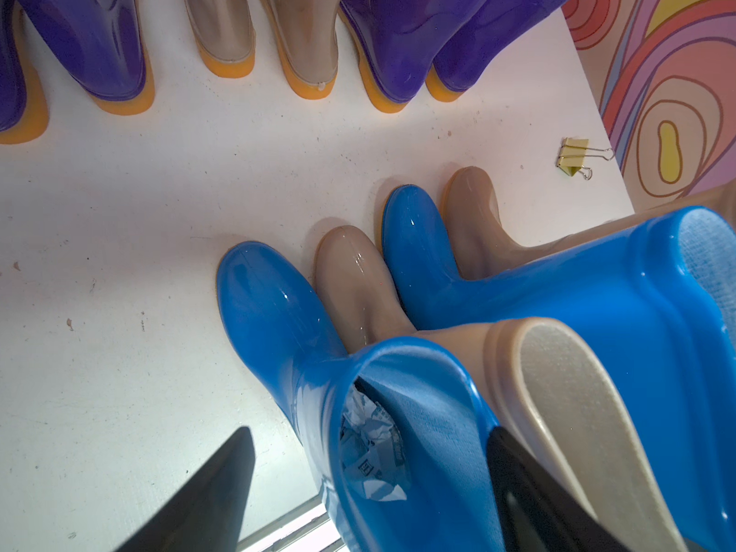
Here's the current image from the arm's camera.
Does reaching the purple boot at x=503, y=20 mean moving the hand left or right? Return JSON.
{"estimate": "right"}

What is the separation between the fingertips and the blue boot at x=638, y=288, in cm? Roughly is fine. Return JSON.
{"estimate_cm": 13}

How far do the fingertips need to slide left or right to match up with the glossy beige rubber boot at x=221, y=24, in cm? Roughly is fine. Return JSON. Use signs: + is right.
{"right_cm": -13}

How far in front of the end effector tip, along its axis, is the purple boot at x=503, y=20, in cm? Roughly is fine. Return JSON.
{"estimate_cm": 34}

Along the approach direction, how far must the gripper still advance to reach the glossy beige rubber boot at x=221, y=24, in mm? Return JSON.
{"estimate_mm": 280}

